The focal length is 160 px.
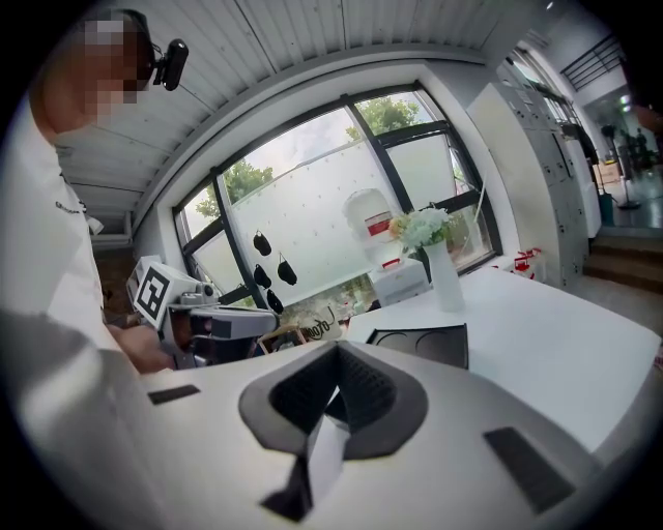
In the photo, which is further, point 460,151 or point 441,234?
point 460,151

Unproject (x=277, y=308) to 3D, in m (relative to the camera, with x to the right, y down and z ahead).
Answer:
(-0.629, 0.511, 1.587)

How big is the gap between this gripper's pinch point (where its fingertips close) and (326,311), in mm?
1358

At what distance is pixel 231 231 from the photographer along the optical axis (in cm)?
147.5

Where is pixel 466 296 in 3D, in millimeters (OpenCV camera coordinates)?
(479, 127, 464)

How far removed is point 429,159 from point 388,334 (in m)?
1.815

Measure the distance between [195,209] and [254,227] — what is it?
104.8 cm

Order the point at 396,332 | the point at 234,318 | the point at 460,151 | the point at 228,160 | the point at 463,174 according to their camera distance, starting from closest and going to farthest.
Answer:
the point at 234,318, the point at 396,332, the point at 460,151, the point at 463,174, the point at 228,160

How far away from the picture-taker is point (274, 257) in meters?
1.547

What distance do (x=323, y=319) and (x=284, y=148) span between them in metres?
1.780

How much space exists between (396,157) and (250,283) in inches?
78.48

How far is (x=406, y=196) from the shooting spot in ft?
4.157

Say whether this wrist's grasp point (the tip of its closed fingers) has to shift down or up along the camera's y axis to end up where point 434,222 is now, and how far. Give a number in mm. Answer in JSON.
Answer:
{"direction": "up", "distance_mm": 158}

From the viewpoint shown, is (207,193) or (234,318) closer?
(234,318)

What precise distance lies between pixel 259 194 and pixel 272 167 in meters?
0.322

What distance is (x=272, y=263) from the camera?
5.103ft

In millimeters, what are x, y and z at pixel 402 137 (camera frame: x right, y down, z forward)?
(668, -1245, 1240)

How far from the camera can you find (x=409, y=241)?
427 mm

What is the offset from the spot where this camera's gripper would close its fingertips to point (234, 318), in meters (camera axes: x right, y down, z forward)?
(-0.114, 0.015, 0.056)

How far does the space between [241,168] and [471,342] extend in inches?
88.18

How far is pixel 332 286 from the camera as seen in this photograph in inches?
60.08

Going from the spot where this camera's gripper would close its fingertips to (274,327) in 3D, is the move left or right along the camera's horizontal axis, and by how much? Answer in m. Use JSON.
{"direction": "left", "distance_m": 0.070}

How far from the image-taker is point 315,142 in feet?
4.499

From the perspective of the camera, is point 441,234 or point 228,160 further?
point 228,160

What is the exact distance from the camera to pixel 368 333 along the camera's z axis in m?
0.543

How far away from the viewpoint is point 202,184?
1503mm

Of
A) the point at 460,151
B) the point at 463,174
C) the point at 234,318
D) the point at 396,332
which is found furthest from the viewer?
the point at 463,174
